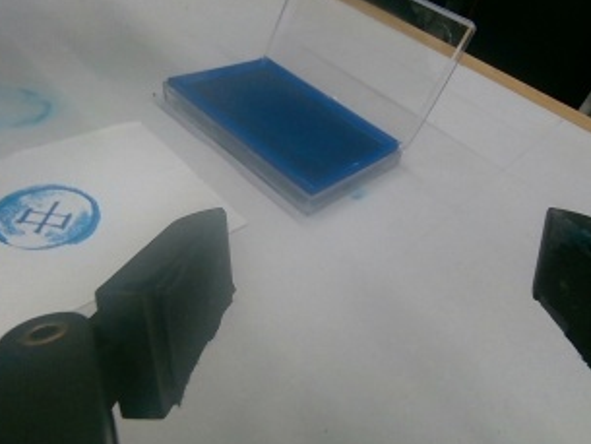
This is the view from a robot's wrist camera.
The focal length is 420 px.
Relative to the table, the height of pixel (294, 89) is 0.6 inches.
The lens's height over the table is 6.1 inches.
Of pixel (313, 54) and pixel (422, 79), pixel (313, 54) is lower.
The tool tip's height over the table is 3.1 inches.
